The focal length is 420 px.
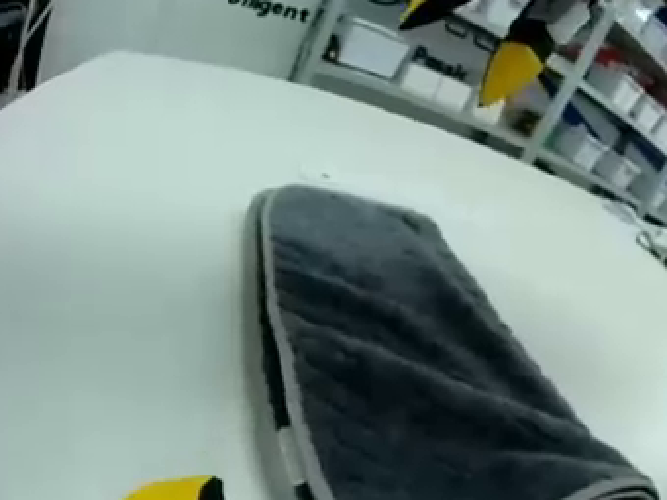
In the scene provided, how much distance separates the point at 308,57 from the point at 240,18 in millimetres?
698

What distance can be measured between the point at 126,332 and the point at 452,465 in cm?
18.6

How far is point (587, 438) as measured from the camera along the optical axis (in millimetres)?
172

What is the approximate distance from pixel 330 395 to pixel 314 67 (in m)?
2.13

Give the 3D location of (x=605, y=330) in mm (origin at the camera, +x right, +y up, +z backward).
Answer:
(304, -88, -394)

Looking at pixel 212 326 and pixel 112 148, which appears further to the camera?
pixel 112 148

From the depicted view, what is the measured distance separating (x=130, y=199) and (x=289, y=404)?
251mm

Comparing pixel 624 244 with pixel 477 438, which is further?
pixel 624 244

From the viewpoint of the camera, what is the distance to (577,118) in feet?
9.97

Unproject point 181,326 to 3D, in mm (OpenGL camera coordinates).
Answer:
(-92, -41, -234)

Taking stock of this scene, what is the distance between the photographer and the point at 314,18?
2.37 meters

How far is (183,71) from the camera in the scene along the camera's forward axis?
0.78m

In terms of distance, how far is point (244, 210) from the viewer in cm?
37.1

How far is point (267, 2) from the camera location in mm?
2254

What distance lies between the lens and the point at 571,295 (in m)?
0.45

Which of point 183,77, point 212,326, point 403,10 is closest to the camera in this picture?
point 212,326

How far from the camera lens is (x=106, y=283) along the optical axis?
0.24 m

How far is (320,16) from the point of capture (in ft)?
7.50

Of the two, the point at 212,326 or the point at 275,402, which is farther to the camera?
the point at 212,326

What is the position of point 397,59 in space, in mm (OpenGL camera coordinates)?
(311, 1132, -2289)

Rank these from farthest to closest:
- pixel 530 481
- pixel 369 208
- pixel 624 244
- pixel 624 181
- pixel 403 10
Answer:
pixel 624 181 → pixel 403 10 → pixel 624 244 → pixel 369 208 → pixel 530 481

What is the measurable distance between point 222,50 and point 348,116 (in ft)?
6.47

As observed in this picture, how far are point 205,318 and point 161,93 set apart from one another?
0.51 metres
